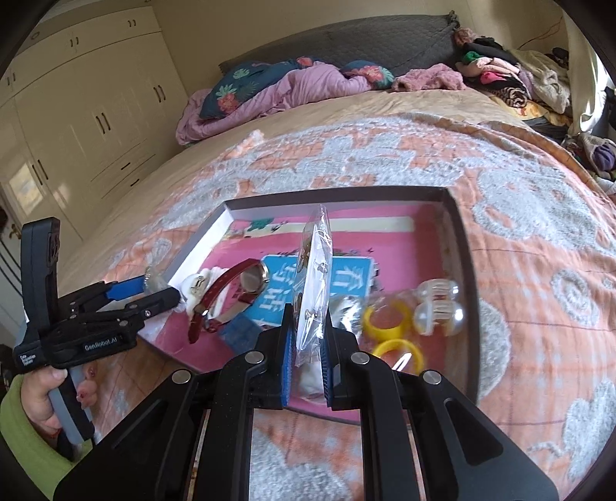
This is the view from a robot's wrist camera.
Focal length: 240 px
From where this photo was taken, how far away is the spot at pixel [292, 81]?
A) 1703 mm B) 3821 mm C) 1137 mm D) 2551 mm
C)
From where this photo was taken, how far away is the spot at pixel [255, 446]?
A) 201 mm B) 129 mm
B)
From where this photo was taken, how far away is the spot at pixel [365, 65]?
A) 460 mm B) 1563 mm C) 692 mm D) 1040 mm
D)
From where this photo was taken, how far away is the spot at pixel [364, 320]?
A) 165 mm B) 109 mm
A)
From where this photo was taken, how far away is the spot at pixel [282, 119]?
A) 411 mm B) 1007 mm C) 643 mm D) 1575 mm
B)
